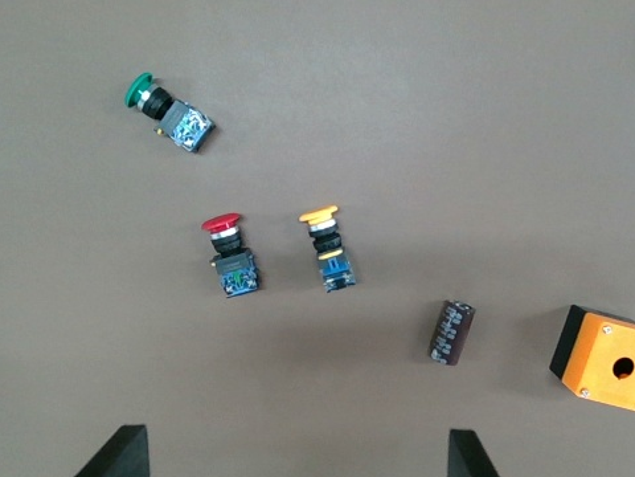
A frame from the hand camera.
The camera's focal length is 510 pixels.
distance camera the spot at (56,378) 54.5 cm
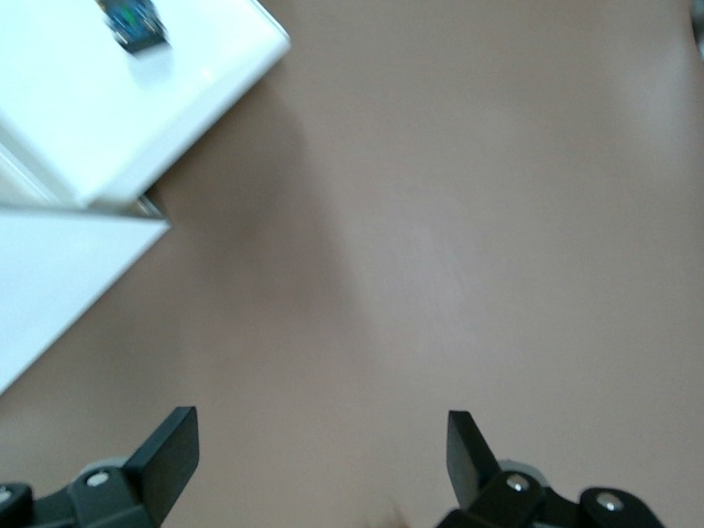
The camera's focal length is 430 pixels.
distance camera the spot at (611,127) 42.3 cm
